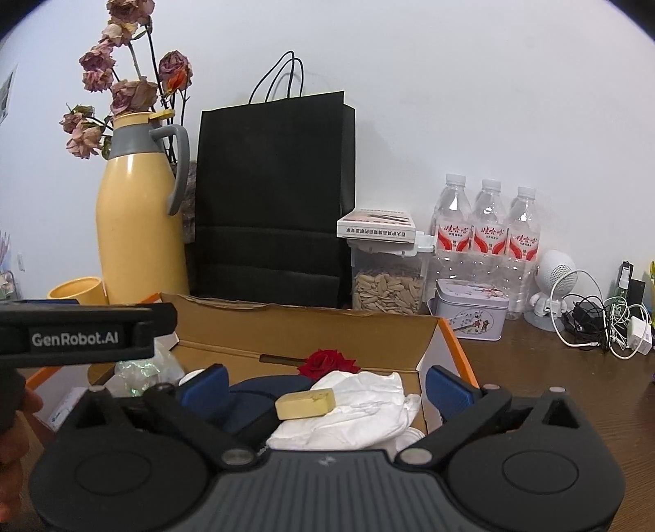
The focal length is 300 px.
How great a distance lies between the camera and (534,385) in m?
0.288

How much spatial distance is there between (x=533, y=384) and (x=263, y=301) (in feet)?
1.328

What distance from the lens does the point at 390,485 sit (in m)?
0.048

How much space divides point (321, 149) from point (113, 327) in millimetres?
355

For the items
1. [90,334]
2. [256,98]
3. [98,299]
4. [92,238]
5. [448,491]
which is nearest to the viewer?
[448,491]

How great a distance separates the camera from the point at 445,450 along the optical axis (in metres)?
0.058

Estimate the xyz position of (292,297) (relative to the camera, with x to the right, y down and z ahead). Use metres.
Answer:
(-0.054, 0.004, 0.460)

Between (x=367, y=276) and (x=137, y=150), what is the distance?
37.0 centimetres

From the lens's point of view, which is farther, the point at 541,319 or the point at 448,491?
the point at 541,319

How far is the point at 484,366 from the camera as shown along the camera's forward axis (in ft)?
1.086

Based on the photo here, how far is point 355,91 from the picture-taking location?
43.9 centimetres

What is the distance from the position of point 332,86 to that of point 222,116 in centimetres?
19.7

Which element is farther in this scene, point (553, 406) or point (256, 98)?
point (256, 98)

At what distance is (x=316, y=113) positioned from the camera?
0.364 metres

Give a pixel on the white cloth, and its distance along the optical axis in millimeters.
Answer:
[360, 413], 153 millimeters

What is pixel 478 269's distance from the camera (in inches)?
17.53

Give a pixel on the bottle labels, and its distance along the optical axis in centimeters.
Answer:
[486, 237], 42.5 centimeters

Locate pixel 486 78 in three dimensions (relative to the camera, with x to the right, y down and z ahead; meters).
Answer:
(0.271, -0.372, 0.372)

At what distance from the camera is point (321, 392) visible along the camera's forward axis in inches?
6.62
